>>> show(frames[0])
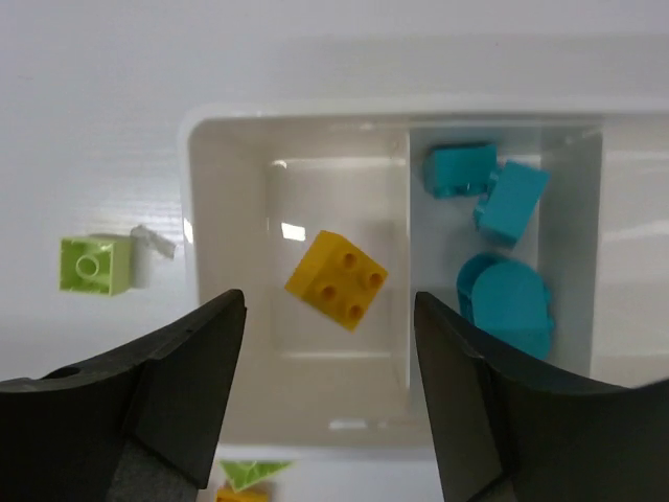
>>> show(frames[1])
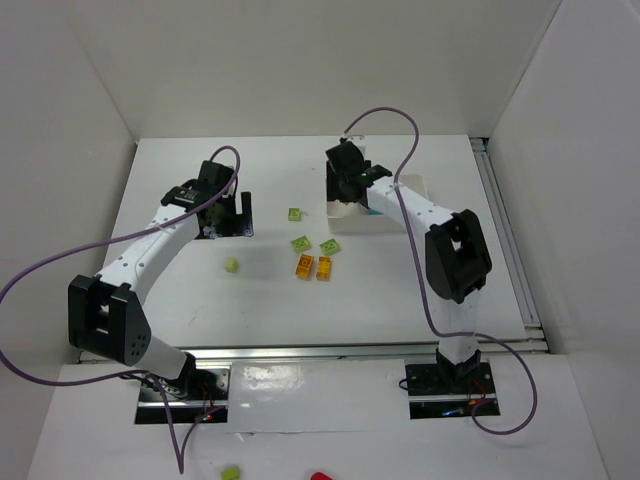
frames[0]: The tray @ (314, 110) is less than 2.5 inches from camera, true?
No.
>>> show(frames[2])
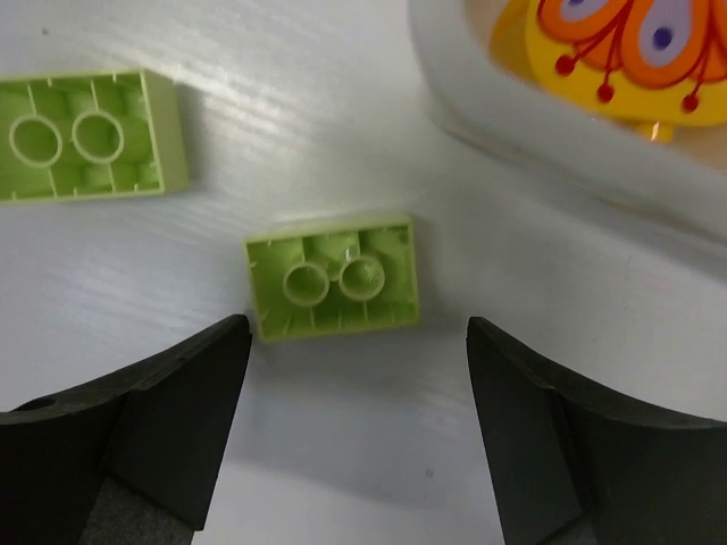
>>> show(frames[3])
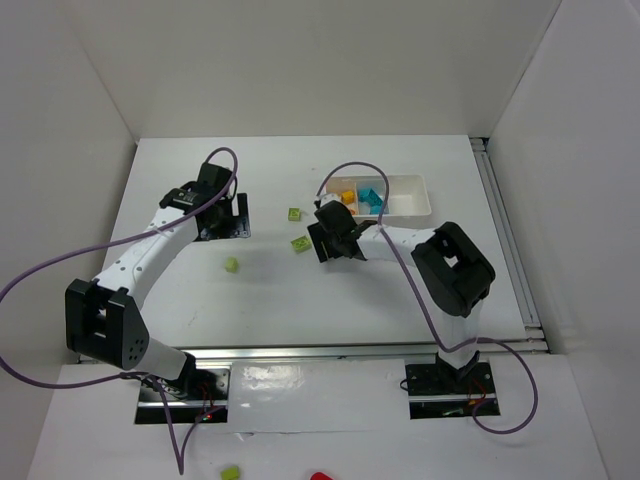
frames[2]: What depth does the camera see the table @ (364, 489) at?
6.7 inches.
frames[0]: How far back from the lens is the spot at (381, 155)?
9.3 inches.
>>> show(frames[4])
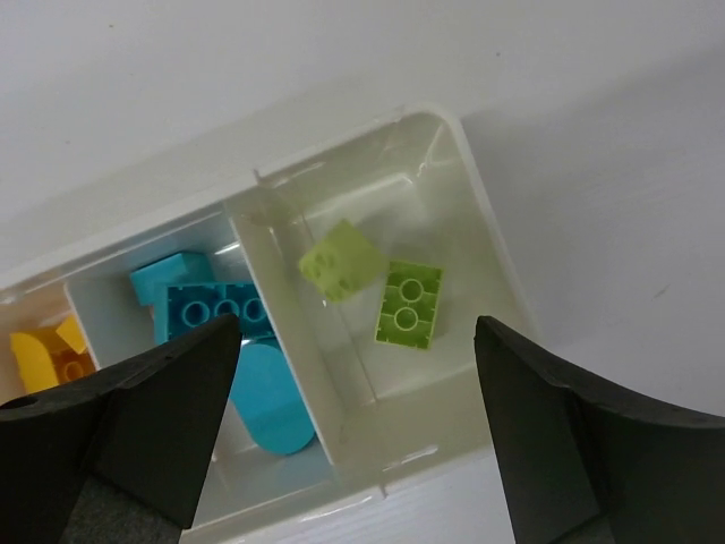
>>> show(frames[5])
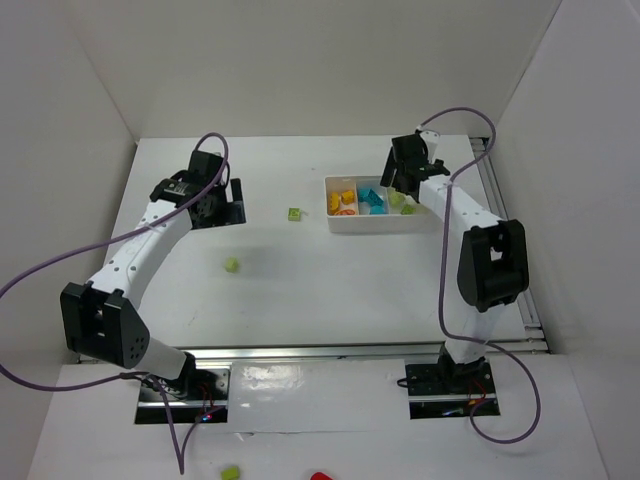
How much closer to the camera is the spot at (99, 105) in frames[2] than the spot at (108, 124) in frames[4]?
6.2 inches.
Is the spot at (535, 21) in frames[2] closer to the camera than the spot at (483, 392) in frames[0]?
No.
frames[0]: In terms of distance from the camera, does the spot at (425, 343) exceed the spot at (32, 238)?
No.
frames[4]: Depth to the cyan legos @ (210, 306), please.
8.6 inches.
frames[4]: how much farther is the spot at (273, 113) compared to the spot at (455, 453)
3.3 inches.
